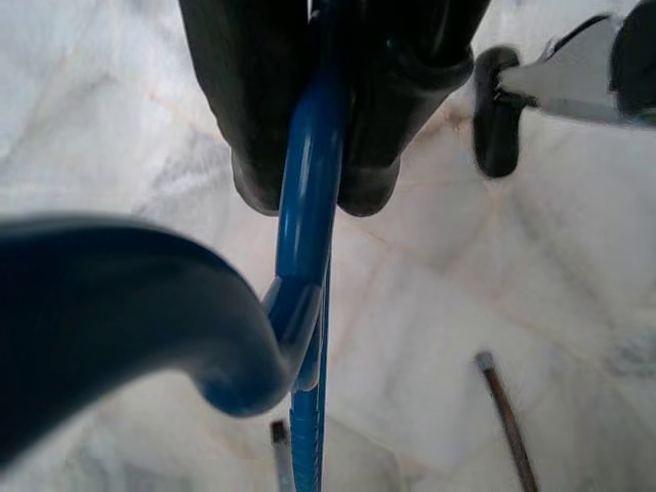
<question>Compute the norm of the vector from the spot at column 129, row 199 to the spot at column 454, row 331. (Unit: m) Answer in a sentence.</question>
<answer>That's roughly 0.539 m.</answer>
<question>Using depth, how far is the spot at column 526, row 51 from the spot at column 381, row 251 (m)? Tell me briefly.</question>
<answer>Approximately 0.363 m.</answer>
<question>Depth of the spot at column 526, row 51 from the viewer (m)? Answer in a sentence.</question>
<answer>I'd estimate 0.590 m.</answer>
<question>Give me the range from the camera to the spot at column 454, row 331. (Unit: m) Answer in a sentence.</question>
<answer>The depth is 0.635 m.</answer>
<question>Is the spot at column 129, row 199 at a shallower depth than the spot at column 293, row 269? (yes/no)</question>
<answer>No</answer>
